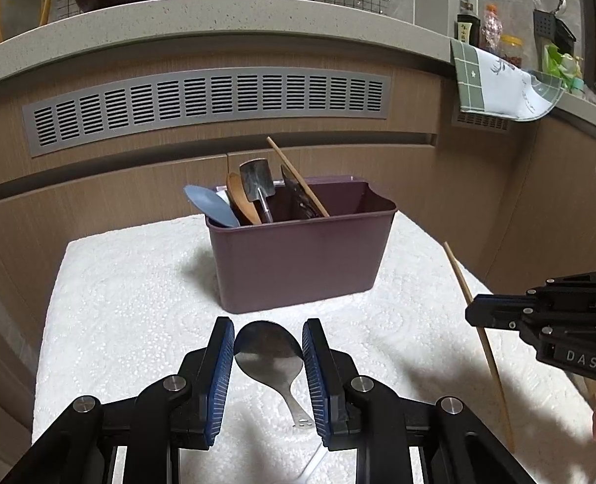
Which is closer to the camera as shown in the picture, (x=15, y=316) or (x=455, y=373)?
(x=455, y=373)

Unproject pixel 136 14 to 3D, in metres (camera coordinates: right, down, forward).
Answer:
(-0.188, -0.283, 0.252)

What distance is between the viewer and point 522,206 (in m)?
0.756

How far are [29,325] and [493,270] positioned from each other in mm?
1338

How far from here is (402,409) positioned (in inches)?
2.58

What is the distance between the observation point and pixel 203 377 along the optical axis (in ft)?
0.252

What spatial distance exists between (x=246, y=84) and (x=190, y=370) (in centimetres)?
40.6

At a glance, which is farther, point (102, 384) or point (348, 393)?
point (102, 384)

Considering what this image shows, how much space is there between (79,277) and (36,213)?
0.157 metres

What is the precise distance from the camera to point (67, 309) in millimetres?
270

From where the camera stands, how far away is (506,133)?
0.670m

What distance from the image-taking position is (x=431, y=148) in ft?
1.921

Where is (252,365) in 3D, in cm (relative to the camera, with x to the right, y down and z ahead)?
(-1.9, 5.3, 12.2)

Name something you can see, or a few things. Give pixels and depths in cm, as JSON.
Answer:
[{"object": "polished steel spoon", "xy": [267, 355], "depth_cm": 12.2}]

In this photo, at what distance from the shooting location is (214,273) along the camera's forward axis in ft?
1.156

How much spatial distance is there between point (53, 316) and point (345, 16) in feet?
1.835

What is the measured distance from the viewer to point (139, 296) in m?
0.306

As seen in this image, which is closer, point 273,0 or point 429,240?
point 273,0
